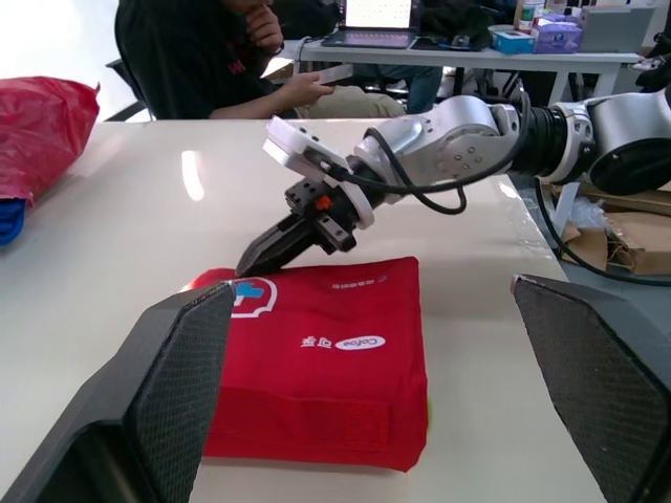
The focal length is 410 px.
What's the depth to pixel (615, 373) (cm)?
About 6.6cm.
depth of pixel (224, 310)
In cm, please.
About 9.7cm.
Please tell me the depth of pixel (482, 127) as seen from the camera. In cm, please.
About 30.6cm.
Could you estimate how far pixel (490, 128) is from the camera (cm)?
About 30.6cm.
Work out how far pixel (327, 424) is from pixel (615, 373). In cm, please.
About 16.7cm.
